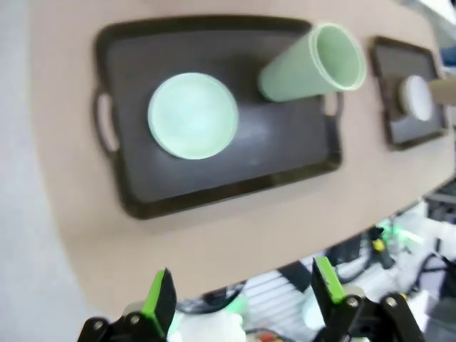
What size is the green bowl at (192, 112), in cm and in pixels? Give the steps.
Real size: about 14.4 cm
Edge pixels: (147, 116), (238, 116)
Size in the image = 238 - 147 = 91 px
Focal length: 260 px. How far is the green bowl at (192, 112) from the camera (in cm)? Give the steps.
Distance from the camera = focal length * real size / size in the image = 260 * 14.4 / 91 = 41.1 cm
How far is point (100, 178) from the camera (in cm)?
34.7
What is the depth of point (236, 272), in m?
0.466
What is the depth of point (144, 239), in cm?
38.5
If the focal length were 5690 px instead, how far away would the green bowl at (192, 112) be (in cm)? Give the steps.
Distance from the camera = focal length * real size / size in the image = 5690 * 14.4 / 91 = 900.4 cm
